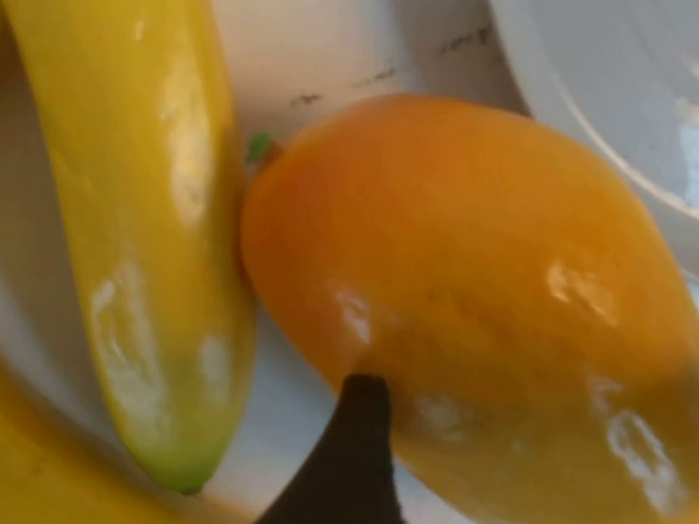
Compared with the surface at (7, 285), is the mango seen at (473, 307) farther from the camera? nope
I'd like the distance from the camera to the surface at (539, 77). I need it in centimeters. About 16.8 cm.
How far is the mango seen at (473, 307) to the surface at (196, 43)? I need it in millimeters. About 64 mm, straight-line.
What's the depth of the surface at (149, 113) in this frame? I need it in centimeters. Depth: 12.0 cm.
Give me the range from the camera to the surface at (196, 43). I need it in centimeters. 12.3 cm.
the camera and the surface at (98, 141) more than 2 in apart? yep
